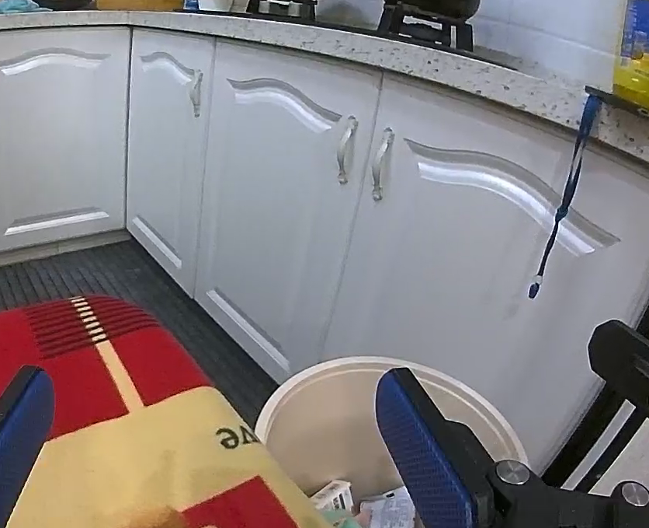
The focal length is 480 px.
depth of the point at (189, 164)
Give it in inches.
It's roughly 42.6 in from the lens.

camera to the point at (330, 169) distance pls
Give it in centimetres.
Roughly 76.3 cm from the viewpoint.

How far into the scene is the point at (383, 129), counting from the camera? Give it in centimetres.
I'd say 66.6 cm.

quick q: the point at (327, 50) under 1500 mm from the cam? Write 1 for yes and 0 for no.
1

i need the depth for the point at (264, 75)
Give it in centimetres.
82.3 cm or so.

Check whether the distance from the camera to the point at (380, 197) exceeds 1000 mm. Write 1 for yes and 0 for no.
0

